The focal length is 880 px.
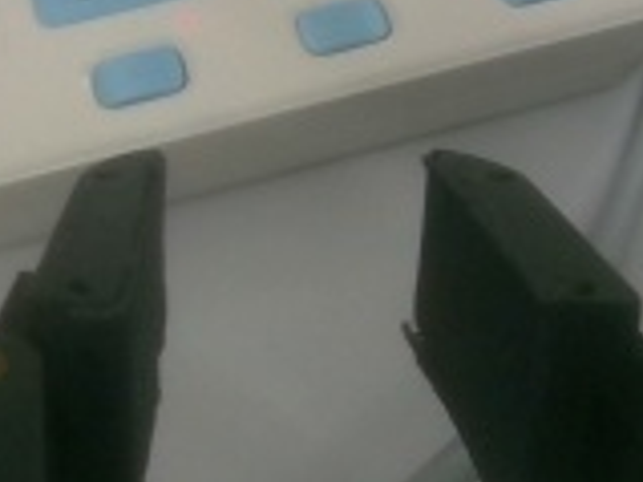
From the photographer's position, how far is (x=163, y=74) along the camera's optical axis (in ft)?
0.548

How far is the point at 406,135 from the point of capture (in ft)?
0.640

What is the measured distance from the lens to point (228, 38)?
0.563 feet

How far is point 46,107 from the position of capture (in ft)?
0.536

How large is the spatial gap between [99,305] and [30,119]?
0.101 m

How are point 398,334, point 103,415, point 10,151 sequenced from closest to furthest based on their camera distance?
point 103,415 → point 10,151 → point 398,334

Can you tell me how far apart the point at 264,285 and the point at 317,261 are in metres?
0.012

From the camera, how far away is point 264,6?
175 millimetres

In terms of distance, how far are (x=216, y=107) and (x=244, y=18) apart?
0.069 feet

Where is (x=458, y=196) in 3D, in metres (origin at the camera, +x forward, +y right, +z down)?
(0.093, 0.014, -0.005)

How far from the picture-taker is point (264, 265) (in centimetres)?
18.7

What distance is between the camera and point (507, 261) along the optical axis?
3.23 inches

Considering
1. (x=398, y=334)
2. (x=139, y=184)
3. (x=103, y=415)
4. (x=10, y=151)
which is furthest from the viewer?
(x=398, y=334)

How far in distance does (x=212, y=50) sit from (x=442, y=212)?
0.088 metres

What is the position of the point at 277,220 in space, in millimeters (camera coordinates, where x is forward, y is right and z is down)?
(191, -10, -5)

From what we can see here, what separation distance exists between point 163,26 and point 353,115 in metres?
0.042

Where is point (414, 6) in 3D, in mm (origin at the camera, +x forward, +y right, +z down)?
(178, 18, -48)

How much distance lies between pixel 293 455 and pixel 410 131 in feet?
0.238

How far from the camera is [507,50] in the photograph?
0.176m

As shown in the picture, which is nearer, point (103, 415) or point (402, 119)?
point (103, 415)

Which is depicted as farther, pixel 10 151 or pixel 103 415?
pixel 10 151

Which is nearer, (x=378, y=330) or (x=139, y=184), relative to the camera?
(x=139, y=184)

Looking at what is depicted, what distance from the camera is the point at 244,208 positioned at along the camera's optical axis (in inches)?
7.52
